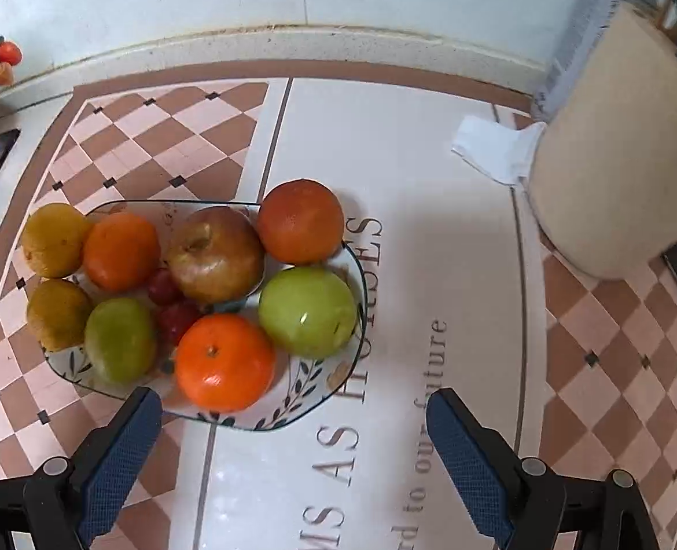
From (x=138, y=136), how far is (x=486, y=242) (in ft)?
1.18

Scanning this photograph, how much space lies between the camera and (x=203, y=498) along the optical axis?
0.20 metres

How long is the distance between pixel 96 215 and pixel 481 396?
344 mm

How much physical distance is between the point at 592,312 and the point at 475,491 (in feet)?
0.86

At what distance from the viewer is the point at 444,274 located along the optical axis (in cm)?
26.8

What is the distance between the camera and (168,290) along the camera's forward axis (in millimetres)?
226

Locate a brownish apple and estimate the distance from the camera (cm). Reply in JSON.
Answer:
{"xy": [217, 253], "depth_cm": 20.3}

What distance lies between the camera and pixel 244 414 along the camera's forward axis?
8.13 inches

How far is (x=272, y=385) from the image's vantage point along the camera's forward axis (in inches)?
8.91

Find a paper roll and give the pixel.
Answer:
(637, 149)

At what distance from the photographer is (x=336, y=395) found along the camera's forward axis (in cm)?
23.5

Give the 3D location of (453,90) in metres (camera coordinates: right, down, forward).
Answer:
(0.133, -0.204, 0.345)

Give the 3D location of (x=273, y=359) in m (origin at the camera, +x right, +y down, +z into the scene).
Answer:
(-0.038, 0.050, 0.206)

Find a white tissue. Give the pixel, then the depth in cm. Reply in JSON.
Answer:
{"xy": [498, 146], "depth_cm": 30.2}

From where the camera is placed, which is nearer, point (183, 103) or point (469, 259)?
point (469, 259)

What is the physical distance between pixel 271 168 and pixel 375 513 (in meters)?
0.29

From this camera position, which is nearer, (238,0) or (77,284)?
(77,284)

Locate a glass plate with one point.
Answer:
(293, 397)

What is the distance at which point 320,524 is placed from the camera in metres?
0.20

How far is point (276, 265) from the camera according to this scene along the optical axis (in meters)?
0.23
